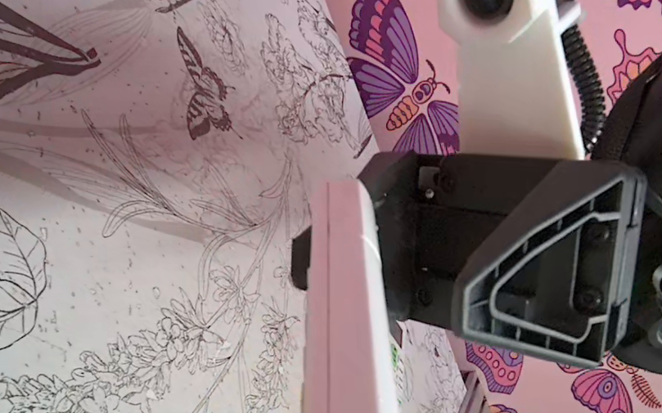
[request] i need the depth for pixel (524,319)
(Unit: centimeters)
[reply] 18.6 cm
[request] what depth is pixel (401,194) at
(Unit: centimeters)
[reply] 22.3 cm
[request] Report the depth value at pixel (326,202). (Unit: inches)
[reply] 5.9 in
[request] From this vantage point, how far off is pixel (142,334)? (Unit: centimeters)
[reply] 31.2 cm
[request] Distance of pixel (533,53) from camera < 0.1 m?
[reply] Nope
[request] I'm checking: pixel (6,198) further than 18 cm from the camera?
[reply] Yep
